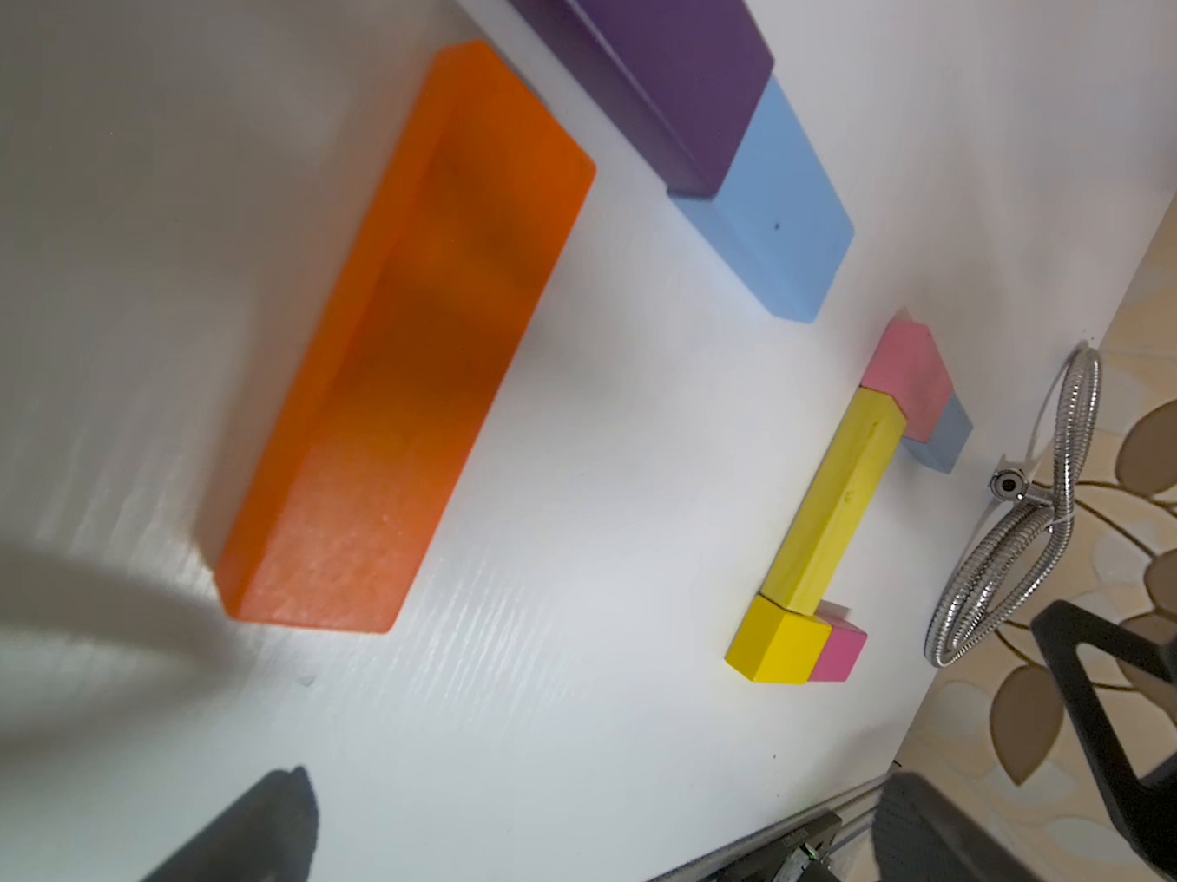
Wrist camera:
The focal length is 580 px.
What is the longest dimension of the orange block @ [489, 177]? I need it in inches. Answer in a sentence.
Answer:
The estimate for the length of the orange block @ [489, 177] is 3.5 inches.
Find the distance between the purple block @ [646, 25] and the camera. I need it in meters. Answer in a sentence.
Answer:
From where the picture was taken, the purple block @ [646, 25] is about 0.098 meters away.
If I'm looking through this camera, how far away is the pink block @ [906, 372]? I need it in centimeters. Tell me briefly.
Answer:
The pink block @ [906, 372] sits 22.8 centimeters from the camera.
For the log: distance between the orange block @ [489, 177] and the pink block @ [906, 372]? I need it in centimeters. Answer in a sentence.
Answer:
In the real scene, the orange block @ [489, 177] and the pink block @ [906, 372] are separated by 19.5 centimeters, point to point.
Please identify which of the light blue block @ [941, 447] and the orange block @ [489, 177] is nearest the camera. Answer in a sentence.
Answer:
Between the orange block @ [489, 177] and the light blue block @ [941, 447], the nearer to the camera turns out to be the orange block.
